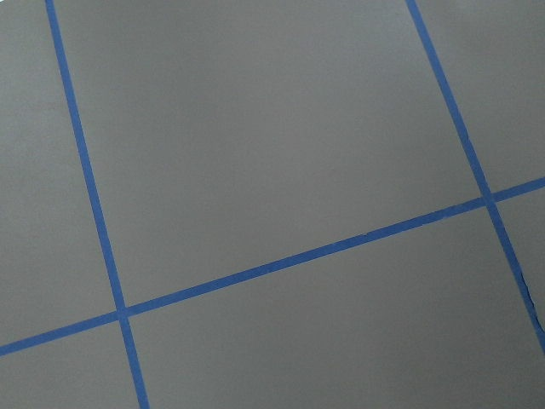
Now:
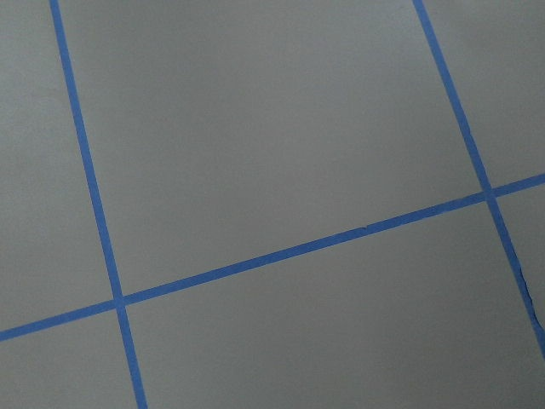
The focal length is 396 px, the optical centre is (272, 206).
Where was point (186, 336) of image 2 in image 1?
[189, 347]
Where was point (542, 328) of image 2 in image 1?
[544, 332]
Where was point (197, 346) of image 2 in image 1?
[200, 356]
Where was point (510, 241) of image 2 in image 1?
[510, 246]
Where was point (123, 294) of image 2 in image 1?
[126, 305]
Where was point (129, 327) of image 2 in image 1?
[132, 338]
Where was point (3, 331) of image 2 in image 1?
[8, 345]
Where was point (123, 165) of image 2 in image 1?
[124, 177]
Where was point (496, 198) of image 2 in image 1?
[495, 204]
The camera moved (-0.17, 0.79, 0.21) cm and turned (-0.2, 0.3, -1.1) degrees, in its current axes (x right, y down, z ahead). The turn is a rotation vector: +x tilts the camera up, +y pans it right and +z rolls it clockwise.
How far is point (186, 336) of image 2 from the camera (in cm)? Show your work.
Match in image 1: (189, 347)
Lens distortion: small
Corrected for the turn = (189, 347) rotated by (0.2, -0.3, 1.1) degrees = (184, 344)
Parallax in y = 344 − 336 = 8 px, too small to triangulate
Estimated depth ≈ 40.9 cm
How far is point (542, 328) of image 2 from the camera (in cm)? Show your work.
Match in image 1: (544, 332)
Lens distortion: small
Corrected for the turn = (544, 332) rotated by (0.2, -0.3, 1.1) degrees = (538, 335)
Parallax in y = 335 − 328 = 7 px, too small to triangulate
Estimated depth ≈ 39.4 cm
